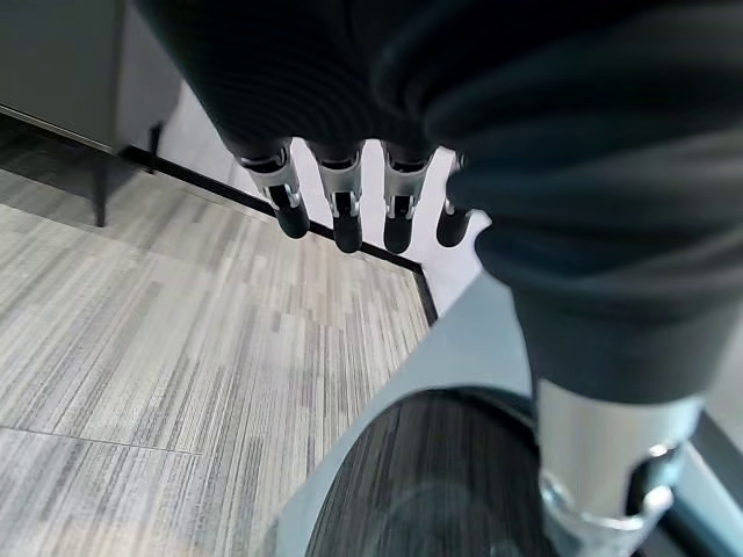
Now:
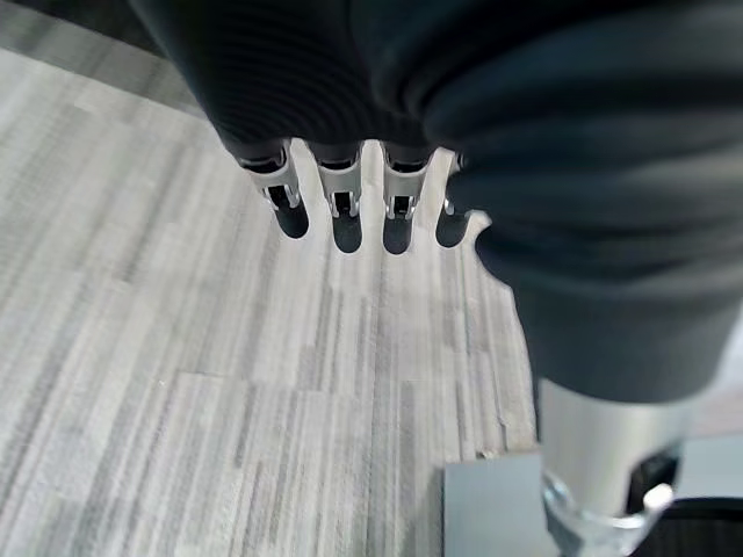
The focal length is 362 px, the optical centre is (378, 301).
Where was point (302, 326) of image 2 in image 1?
[149, 390]
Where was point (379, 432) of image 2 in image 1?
[216, 487]
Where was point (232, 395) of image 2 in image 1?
[57, 449]
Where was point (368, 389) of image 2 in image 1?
[211, 446]
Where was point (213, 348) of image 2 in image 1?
[46, 407]
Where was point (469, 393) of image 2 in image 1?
[322, 451]
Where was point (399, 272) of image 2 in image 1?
[261, 347]
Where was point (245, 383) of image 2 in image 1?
[73, 439]
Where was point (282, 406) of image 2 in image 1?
[110, 461]
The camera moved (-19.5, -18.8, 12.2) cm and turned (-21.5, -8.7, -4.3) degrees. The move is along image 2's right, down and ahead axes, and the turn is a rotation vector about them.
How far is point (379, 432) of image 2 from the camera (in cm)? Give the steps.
Same point in image 1: (216, 487)
Lens distortion: small
With the camera's turn undone = (216, 487) rotated by (21.5, 8.7, 4.3) degrees = (284, 323)
Shift in y = 323 − 432 = -109 px
Pixels from centre = 323 − 301 = 22 px
Depth = (focal length × move down − pixels from centre × move ahead) / shift = (362 × (-18.8) − 22 × 12.2) / (-109) = (-6805.6 − 268.4) / (-109) = -7074 / (-109) = 64.9 cm
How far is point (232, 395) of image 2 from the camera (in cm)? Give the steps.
Same point in image 1: (57, 449)
Lens distortion: small
With the camera's turn undone = (57, 449) rotated by (21.5, 8.7, 4.3) degrees = (155, 280)
Shift in y = 280 − 395 = -115 px
Pixels from centre = 280 − 301 = -21 px
Depth = (focal length × move down − pixels from centre × move ahead) / shift = (362 × (-18.8) − (-21) × 12.2) / (-115) = (-6805.6 − (-256.2)) / (-115) = -6549.4 / (-115) = 57.0 cm
